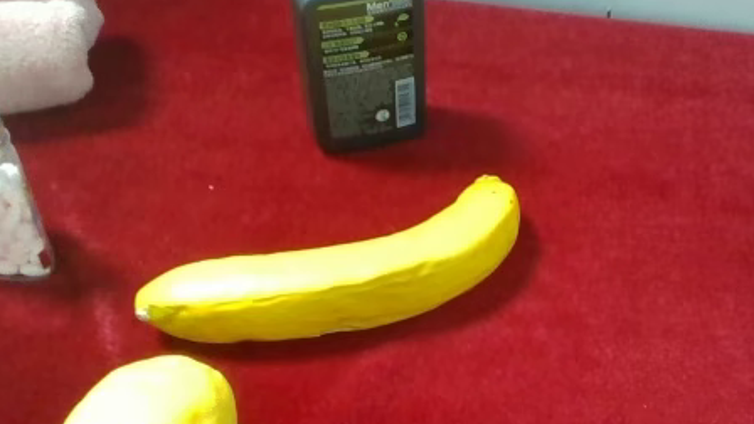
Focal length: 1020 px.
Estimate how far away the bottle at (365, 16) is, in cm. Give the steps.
True span ≈ 6.4 cm
Edge pixels: (296, 26), (423, 8)
Span in pixels = sqrt((423 - 296)^2 + (26 - 8)^2) = 128 px
Depth = focal length * true span / span in pixels = 1020 * 6.4 / 128 = 51.0 cm
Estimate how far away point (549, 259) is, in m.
0.514
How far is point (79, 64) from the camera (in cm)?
55.7
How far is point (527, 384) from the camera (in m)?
0.461
